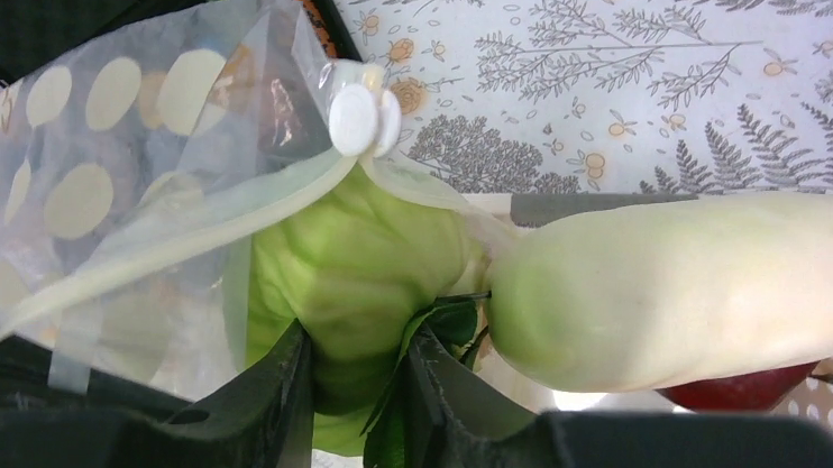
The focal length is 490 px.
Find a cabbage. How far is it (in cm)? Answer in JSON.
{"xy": [358, 260], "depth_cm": 11.6}
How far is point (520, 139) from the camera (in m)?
0.33
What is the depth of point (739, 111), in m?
0.28
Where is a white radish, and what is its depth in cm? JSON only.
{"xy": [656, 295], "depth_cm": 12.0}
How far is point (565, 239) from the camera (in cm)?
13.3
